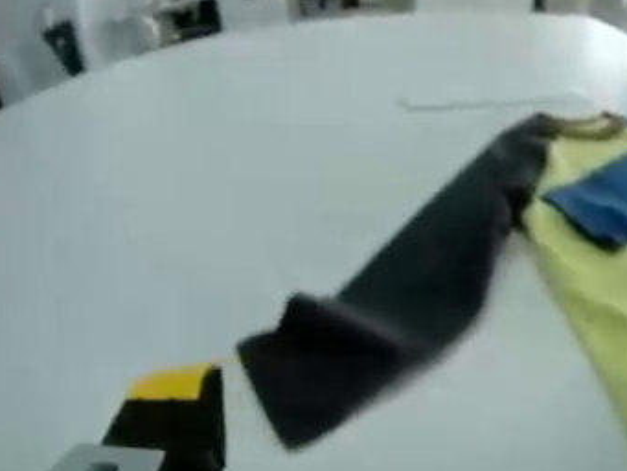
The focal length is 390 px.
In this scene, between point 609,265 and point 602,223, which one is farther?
point 602,223

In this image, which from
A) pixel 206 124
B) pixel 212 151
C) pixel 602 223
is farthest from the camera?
pixel 206 124

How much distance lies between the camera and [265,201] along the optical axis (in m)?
0.382

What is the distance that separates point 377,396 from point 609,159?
0.357 meters

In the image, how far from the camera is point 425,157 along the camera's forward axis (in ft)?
1.299

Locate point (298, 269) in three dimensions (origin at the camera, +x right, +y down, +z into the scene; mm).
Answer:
(-12, 27, 312)

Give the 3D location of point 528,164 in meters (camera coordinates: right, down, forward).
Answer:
(0.211, -0.070, 0.341)

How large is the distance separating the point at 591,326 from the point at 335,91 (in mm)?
468

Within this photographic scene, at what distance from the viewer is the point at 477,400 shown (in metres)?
0.206

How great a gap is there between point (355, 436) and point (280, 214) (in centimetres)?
21.3

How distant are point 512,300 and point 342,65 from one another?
52.0 centimetres

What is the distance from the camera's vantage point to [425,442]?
0.641 feet

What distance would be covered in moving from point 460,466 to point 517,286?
0.142 meters

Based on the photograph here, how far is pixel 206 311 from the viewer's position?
0.296 meters

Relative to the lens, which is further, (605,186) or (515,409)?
(605,186)

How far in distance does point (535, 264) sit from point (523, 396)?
0.373 feet

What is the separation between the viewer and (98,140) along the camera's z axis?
58.2 centimetres

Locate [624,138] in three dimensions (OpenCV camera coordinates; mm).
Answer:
(374, -119, 358)

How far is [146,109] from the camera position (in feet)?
2.093

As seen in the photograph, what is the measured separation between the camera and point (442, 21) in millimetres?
818

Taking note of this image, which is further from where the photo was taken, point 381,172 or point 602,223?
point 381,172

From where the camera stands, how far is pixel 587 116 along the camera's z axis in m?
0.414

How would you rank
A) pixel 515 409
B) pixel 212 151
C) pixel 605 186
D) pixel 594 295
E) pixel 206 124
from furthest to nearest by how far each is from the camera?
pixel 206 124 → pixel 212 151 → pixel 605 186 → pixel 594 295 → pixel 515 409
